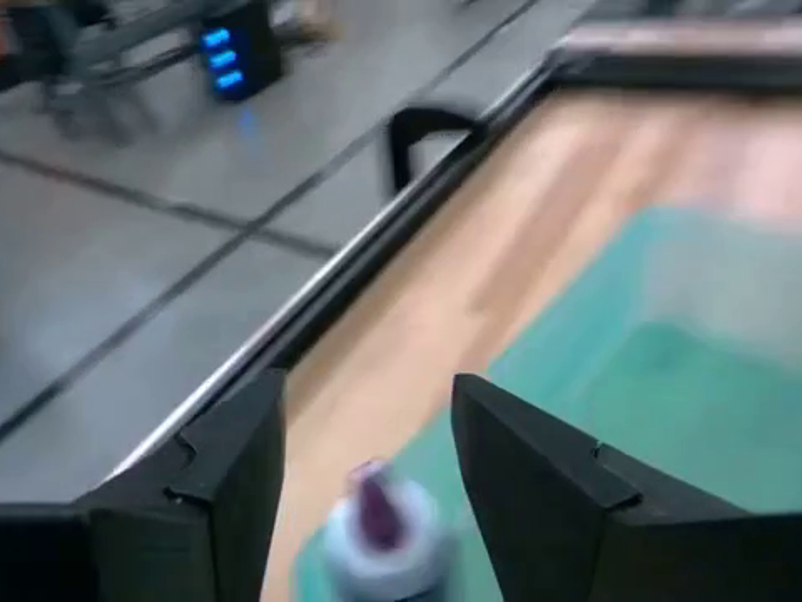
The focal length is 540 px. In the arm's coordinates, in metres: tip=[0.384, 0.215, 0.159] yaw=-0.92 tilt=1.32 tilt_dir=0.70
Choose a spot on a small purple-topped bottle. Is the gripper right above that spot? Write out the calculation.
Small purple-topped bottle: pixel (376, 527)
Going straight down, the gripper lands at: (410, 546)
Offset right in the image ≈ -0.007 m
Offset up in the image ≈ 0.000 m
Image right, in the arm's axes = (cos(yaw), sin(yaw)) = (cos(-0.92), sin(-0.92)) = (0.606, -0.796)
Image up, in the arm's axes = (-sin(yaw), cos(yaw)) = (0.796, 0.606)
Move = offset right × image right + offset up × image up = -0.007 × (0.606, -0.796) + 0.000 × (0.796, 0.606) = (-0.004, 0.006) m
New position = tip + move = (0.384, 0.215) + (-0.004, 0.006) = (0.380, 0.221) m
Distance to move = √((-0.004)² + 0.006²) = 0.007 m
Lined up (within 0.02 m)? 0.007 < 0.02, so yes
